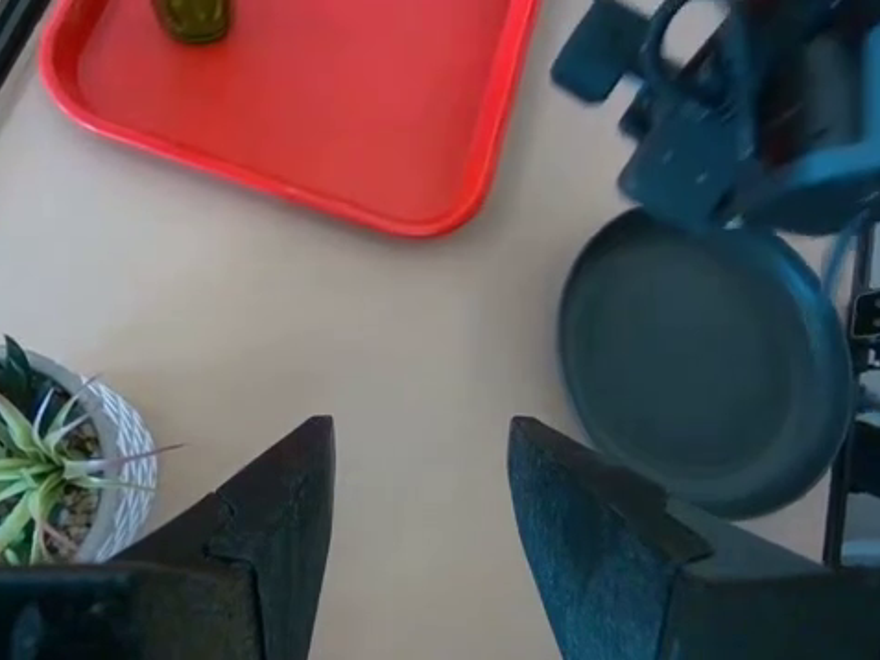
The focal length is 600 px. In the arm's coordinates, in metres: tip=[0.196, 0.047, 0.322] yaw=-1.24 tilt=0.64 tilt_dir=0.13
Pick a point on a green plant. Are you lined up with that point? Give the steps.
Green plant: at (28, 467)
Where the gripper would land if lowered straight down: (318, 490)
Gap right in the image ≈ -0.132 m
Gap up in the image ≈ 0.005 m
Image right, in the arm's axes = (cos(yaw), sin(yaw)) = (cos(-1.24), sin(-1.24)) = (0.325, -0.946)
Image up, in the arm's axes = (-sin(yaw), cos(yaw)) = (0.946, 0.325)
Move = gap right · image right + gap up · image up = -0.132 · (0.325, -0.946) + 0.005 · (0.946, 0.325) = (-0.038, 0.126) m
Goal = tip + move = (0.196, 0.047) + (-0.038, 0.126) = (0.158, 0.173) m
Distance to move = √((-0.038)² + 0.126²) = 0.132 m
Lined up (within 0.02 m)? 0.132 ≥ 0.02, so no
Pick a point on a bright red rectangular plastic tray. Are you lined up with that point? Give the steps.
Bright red rectangular plastic tray: at (340, 107)
Where the gripper would land if lowered straight down: (318, 490)
Gap right in the image ≈ 0.012 m
Gap up in the image ≈ 0.302 m
Image right, in the arm's axes = (cos(yaw), sin(yaw)) = (cos(-1.24), sin(-1.24)) = (0.325, -0.946)
Image up, in the arm's axes = (-sin(yaw), cos(yaw)) = (0.946, 0.325)
Move = gap right · image right + gap up · image up = 0.012 · (0.325, -0.946) + 0.302 · (0.946, 0.325) = (0.290, 0.087) m
Goal = tip + move = (0.196, 0.047) + (0.290, 0.087) = (0.486, 0.134) m
Distance to move = √(0.290² + 0.087²) = 0.303 m
Lined up (within 0.02 m)? 0.303 ≥ 0.02, so no
